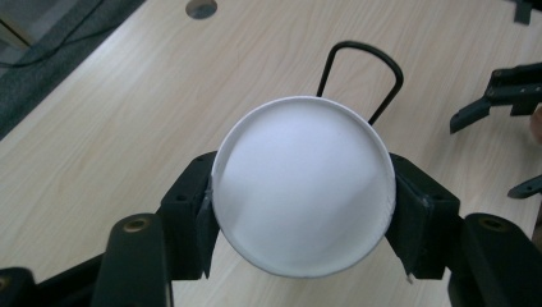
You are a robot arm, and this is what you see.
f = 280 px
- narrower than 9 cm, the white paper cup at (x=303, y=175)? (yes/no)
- yes
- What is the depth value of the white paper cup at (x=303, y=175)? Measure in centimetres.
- The white paper cup at (x=303, y=175) sits about 8.5 cm away.
